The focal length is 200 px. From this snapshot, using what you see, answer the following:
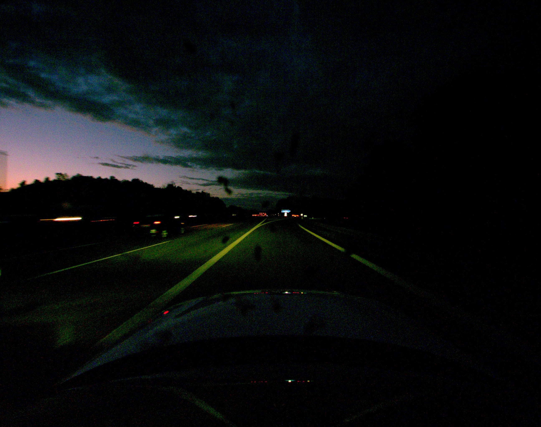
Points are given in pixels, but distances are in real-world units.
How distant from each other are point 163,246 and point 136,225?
230 cm

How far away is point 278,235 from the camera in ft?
43.0

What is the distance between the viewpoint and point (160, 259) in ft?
22.0

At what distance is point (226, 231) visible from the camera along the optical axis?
1685 cm

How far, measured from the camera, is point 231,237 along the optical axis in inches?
489

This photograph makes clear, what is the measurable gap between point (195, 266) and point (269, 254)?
2605 mm

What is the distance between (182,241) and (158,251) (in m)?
2.84

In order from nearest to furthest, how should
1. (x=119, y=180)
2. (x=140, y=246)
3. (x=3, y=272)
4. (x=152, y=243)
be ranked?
(x=3, y=272) → (x=140, y=246) → (x=152, y=243) → (x=119, y=180)

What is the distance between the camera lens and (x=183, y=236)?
43.8 ft

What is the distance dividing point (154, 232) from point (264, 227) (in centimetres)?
1122

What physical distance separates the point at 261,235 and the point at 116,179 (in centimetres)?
9069

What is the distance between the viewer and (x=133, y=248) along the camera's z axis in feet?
29.4

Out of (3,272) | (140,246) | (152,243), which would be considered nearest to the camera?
(3,272)

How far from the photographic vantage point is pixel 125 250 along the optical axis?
27.2 feet

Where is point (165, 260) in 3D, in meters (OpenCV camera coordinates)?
(-3.55, 1.56, 6.61)

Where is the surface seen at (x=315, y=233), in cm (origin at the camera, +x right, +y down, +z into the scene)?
(294, 153, 1460)

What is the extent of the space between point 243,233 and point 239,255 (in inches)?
294

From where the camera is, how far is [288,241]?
10456 mm

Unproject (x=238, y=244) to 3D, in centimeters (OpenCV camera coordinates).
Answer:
(-170, 151, 972)

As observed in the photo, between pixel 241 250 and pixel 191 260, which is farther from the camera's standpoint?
pixel 241 250

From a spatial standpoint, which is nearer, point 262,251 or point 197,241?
point 262,251

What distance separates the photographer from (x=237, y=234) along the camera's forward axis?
14.7m

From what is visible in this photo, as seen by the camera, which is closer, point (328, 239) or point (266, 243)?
point (266, 243)
